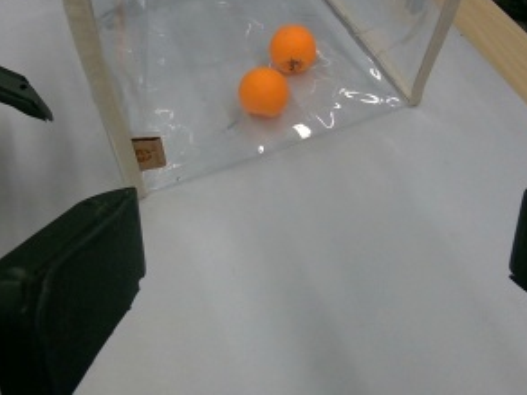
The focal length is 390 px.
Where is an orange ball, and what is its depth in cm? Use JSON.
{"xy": [293, 42], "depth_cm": 33.0}
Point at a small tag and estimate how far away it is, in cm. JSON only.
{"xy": [148, 148], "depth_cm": 24.9}
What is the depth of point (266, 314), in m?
0.252
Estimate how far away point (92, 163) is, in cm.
29.6
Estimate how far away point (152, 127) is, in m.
0.317
